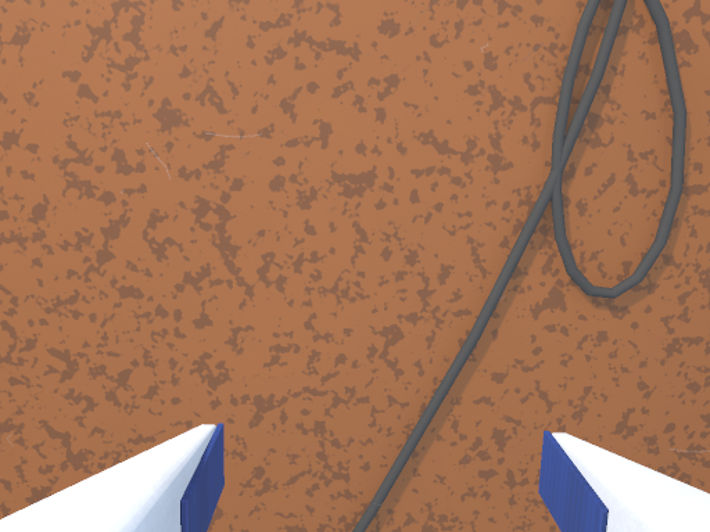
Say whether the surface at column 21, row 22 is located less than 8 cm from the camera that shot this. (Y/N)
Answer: N
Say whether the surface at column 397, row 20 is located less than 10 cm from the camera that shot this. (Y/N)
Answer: N
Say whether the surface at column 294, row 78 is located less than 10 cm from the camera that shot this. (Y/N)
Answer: N
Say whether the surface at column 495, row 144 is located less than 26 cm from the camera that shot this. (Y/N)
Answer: Y
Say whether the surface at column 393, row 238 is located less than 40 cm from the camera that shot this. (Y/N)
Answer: Y
